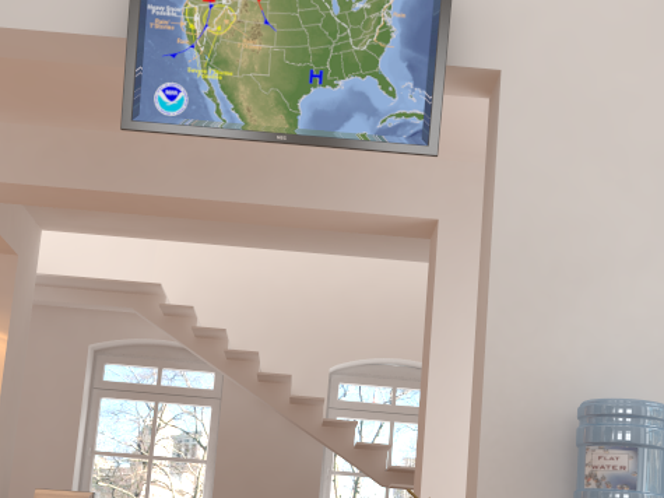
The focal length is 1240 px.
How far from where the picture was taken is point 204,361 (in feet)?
36.8

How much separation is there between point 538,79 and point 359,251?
5032 mm

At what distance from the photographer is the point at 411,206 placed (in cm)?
802

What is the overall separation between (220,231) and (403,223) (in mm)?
2550

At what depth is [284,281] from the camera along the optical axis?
11917 mm

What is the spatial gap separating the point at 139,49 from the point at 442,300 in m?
3.11

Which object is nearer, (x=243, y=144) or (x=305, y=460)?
(x=243, y=144)

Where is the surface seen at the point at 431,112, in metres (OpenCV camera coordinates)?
(0.43, -0.59, 5.45)

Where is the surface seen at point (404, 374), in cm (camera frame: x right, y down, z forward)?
(71, 123, 1207)

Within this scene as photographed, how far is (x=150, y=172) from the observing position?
316 inches

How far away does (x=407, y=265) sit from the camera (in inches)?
472

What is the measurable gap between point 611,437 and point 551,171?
1.29m

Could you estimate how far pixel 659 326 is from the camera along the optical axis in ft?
17.6

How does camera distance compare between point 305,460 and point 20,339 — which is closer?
point 20,339

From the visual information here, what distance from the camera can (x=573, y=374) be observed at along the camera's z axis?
5.29 metres

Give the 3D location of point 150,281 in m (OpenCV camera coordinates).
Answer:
(-1.74, 0.32, 11.88)

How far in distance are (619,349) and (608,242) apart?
0.47 m

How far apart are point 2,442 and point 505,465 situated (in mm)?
5762

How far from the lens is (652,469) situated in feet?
15.7

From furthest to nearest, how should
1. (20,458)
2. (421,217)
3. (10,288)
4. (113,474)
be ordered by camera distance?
1. (113,474)
2. (20,458)
3. (10,288)
4. (421,217)

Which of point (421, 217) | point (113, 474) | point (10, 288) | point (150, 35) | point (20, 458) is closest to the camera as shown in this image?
point (150, 35)

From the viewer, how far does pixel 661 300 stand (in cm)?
539

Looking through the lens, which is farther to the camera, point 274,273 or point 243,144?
point 274,273
